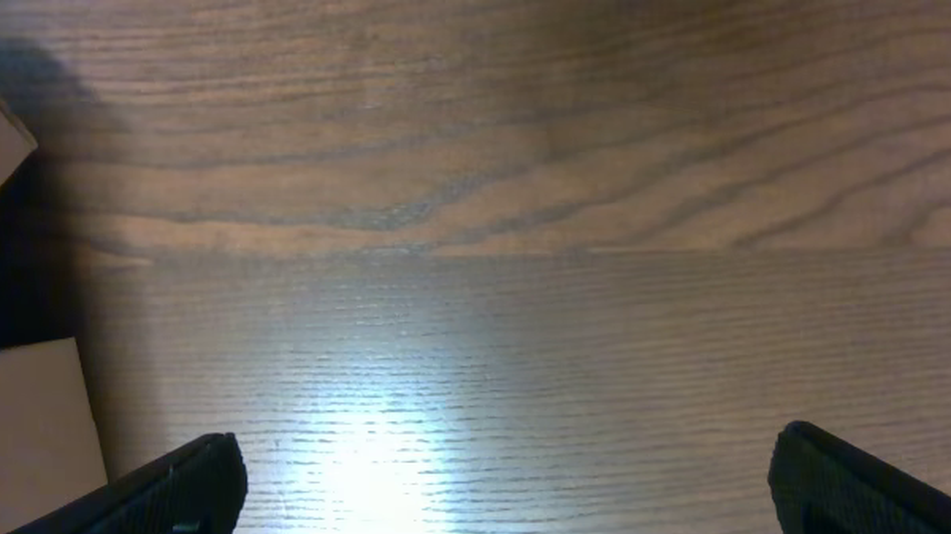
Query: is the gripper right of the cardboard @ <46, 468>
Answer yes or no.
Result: yes
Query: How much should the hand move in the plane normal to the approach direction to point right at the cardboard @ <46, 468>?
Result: left: 203 mm and down: 102 mm
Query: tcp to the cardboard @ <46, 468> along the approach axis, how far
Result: 103 mm
